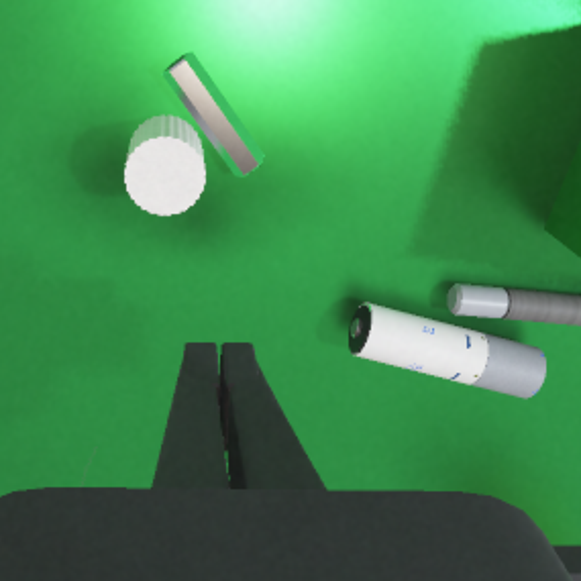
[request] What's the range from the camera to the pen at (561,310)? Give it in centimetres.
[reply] 20.5 cm or so.
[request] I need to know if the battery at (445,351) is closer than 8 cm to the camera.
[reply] no
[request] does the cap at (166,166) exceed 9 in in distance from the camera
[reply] no
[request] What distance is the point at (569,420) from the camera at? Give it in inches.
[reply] The camera is 9.1 in from the point at (569,420).
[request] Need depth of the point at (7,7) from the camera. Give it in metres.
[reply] It's roughly 0.159 m from the lens.
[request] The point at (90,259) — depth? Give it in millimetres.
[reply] I'd estimate 188 mm.
